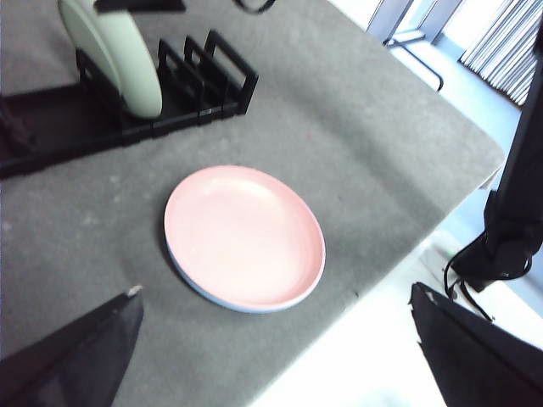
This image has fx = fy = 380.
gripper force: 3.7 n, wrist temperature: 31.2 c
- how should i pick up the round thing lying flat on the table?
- grip it gently by the rim
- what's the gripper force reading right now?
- 3.7 n
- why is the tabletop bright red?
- the tabletop isn't red, it's grey.
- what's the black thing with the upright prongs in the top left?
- it looks like a dish rack.
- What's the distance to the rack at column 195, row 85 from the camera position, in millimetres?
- about 558mm
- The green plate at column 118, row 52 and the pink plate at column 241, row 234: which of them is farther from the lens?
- the pink plate
